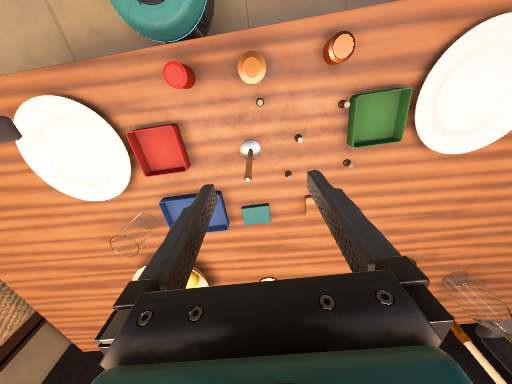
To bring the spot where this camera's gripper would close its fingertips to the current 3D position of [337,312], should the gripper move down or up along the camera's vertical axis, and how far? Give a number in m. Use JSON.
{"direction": "down", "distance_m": 0.036}

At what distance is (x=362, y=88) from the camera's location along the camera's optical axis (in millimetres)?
410

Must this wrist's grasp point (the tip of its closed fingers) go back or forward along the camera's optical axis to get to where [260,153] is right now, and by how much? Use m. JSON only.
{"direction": "forward", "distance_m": 0.301}

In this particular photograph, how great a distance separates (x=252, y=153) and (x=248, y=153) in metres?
0.010

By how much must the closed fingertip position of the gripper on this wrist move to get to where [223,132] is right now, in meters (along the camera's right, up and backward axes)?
(-0.082, 0.137, -0.286)

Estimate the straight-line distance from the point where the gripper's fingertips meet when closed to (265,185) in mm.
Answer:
351

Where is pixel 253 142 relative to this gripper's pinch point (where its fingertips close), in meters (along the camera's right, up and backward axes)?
(-0.010, 0.113, -0.286)

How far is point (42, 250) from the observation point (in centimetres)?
63.3

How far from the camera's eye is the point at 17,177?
1.673 ft

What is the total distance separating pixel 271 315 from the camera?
51 millimetres

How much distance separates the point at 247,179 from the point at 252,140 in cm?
17.7

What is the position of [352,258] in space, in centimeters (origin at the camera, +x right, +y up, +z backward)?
(4.4, -3.0, -8.7)

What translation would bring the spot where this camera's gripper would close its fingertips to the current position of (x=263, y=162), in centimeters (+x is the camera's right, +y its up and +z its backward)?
(1.5, 7.0, -32.0)

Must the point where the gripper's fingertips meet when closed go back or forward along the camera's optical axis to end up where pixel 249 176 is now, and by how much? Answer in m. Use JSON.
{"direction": "forward", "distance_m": 0.143}

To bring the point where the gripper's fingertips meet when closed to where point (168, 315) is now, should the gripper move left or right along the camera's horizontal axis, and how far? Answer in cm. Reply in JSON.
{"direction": "left", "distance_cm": 2.9}

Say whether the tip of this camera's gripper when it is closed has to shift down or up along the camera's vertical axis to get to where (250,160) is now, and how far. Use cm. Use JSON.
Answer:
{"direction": "up", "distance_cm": 5.7}

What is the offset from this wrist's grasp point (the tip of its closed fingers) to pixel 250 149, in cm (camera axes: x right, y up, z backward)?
(-1.7, 9.5, -28.2)

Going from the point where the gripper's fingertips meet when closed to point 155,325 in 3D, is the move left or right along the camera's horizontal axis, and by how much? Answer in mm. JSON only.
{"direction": "left", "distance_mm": 32}

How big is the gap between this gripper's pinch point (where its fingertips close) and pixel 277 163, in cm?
33.2
